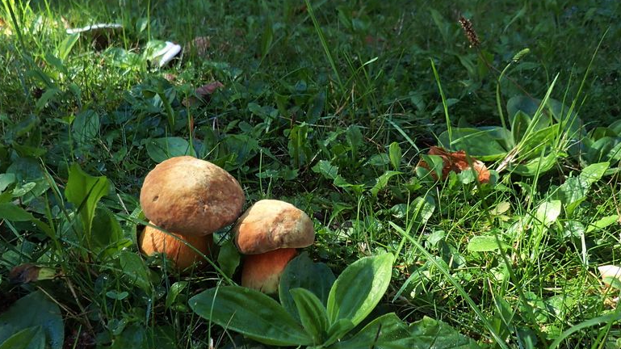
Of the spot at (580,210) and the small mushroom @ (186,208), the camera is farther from the spot at (580,210).
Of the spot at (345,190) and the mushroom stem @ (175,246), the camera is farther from the spot at (345,190).
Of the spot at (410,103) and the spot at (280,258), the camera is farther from the spot at (410,103).
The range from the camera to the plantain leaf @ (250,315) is 37.0 cm.
